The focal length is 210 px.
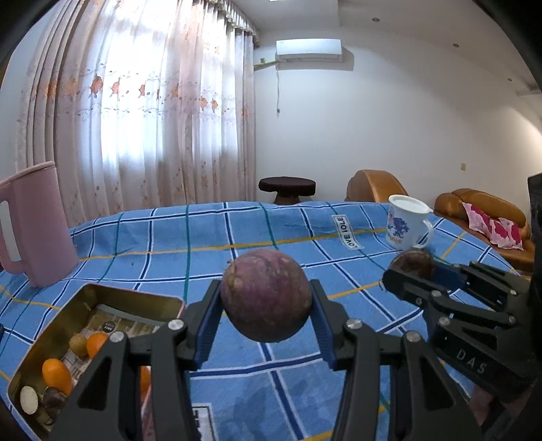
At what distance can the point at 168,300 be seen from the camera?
0.180m

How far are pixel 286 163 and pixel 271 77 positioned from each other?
3.887 ft

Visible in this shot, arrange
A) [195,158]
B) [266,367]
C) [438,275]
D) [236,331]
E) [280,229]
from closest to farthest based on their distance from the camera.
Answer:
[438,275]
[266,367]
[236,331]
[280,229]
[195,158]

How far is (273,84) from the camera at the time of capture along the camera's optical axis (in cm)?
212.2

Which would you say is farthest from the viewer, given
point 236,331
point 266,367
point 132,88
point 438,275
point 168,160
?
point 168,160

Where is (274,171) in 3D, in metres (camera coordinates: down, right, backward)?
(-0.759, 0.124, -2.537)

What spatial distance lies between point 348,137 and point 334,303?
8.308 ft

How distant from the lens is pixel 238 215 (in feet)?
1.310

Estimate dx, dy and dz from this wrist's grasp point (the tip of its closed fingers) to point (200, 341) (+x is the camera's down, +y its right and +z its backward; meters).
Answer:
(0.008, -0.025, 0.060)

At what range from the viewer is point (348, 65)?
1.745m

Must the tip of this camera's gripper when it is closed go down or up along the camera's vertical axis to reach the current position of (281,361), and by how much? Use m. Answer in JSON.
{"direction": "down", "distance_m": 0.085}

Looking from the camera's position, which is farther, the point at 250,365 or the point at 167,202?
the point at 167,202

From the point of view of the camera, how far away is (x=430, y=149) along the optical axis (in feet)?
6.001

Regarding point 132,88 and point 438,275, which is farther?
point 132,88

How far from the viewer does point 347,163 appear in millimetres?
2253

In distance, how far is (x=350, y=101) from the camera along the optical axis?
1950mm

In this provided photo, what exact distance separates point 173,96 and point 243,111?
3.722 feet

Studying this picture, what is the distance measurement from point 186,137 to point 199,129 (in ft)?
0.652

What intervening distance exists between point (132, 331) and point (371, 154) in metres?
2.617

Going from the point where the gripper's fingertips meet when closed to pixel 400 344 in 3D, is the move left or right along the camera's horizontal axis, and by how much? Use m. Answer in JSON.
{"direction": "right", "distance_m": 0.056}

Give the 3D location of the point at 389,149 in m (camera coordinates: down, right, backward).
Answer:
(-0.989, 1.496, -2.024)

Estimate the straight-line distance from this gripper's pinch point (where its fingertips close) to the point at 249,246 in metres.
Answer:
0.244

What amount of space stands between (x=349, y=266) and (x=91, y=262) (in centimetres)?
47.4

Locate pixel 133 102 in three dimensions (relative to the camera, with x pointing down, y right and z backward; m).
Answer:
(-0.758, -0.768, -0.855)

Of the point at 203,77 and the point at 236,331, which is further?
the point at 203,77

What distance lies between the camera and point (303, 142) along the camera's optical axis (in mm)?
2319

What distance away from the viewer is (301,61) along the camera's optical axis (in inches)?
74.70
